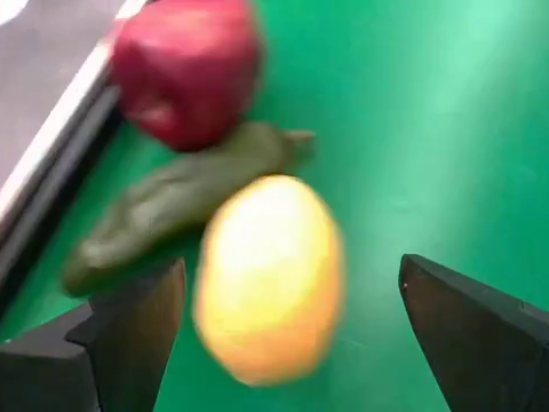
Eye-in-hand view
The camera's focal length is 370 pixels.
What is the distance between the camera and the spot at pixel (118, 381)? From the viewpoint of this photo, the spot at pixel (118, 381) is 6.7 centimetres away.
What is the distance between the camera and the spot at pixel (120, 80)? From the viewpoint of this photo, the spot at pixel (120, 80) is 15.8 centimetres away.
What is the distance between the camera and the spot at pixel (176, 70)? From the viewpoint of this photo, the spot at pixel (176, 70) is 15.1 centimetres away.
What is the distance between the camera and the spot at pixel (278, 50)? From the viewpoint of this photo, the spot at pixel (278, 50) is 22.5 centimetres away.
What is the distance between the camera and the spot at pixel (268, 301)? From the viewpoint of this photo, the spot at pixel (268, 301) is 12.3 centimetres away.
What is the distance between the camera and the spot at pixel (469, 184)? From the viewpoint of this photo, the spot at pixel (469, 184) is 19.4 centimetres away.
